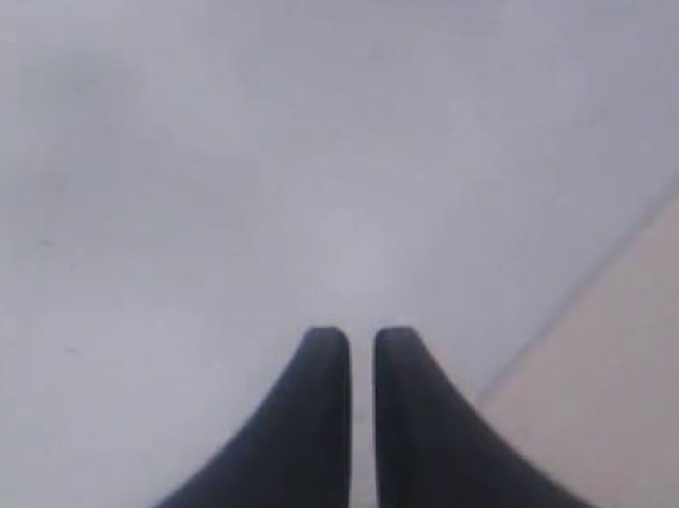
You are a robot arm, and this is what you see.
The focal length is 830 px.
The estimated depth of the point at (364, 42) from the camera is 563 mm.
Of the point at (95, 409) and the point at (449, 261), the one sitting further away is the point at (449, 261).
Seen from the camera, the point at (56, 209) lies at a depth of 501 mm.
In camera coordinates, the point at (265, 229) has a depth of 566 mm.
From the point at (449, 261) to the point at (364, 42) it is 189 mm.
